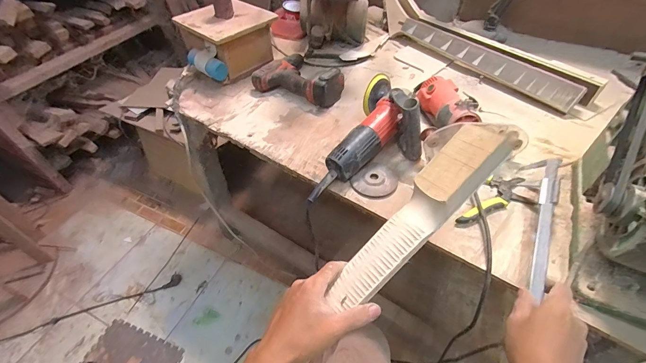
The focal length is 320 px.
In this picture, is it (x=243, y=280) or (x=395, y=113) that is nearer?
(x=395, y=113)

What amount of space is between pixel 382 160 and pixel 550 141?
13.85 inches

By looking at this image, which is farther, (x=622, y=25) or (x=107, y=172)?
(x=107, y=172)

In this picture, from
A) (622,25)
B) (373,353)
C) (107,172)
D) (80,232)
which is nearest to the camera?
(373,353)

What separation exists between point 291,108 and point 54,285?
119.0cm

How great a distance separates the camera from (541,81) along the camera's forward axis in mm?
719

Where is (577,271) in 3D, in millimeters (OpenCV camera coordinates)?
(358, 127, 444)

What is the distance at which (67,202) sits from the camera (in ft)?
4.89

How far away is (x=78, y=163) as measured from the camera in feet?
5.03

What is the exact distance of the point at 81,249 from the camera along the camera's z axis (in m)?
1.30

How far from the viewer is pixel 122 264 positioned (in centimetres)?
125.9

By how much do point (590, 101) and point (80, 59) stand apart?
1.86m

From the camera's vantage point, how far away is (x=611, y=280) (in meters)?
0.41

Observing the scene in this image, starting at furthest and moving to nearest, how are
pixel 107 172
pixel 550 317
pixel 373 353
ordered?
pixel 107 172 > pixel 373 353 > pixel 550 317

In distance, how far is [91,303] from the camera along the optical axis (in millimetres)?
1144

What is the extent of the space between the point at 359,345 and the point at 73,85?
1649 millimetres

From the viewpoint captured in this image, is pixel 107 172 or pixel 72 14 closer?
pixel 72 14

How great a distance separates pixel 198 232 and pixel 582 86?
1345 millimetres

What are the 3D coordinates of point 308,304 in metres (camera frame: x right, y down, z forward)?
(-0.017, 0.143, 0.367)

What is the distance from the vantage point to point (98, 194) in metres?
1.50

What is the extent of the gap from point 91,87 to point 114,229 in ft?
2.36

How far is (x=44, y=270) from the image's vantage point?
48.36 inches

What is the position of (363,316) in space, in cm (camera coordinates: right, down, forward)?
(4.7, 15.7, 36.6)
